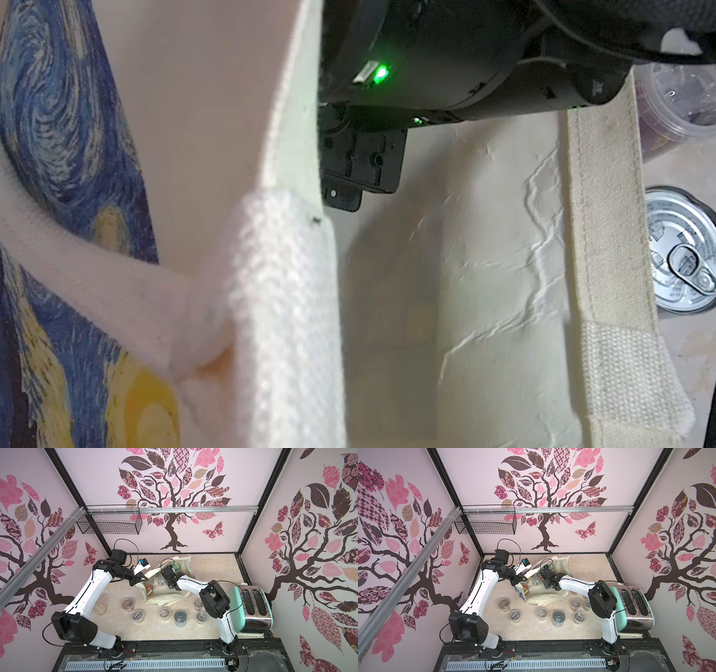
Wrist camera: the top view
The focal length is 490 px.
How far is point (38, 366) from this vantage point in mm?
163

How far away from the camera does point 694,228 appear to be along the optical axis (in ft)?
1.33

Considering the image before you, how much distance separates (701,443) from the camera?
351 millimetres

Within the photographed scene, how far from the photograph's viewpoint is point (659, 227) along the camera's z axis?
400 millimetres

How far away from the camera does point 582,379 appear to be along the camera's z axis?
0.22m

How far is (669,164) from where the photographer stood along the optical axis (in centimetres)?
42.3

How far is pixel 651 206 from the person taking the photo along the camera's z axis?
404 millimetres

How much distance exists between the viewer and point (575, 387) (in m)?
0.22

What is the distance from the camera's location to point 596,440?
21.2 cm
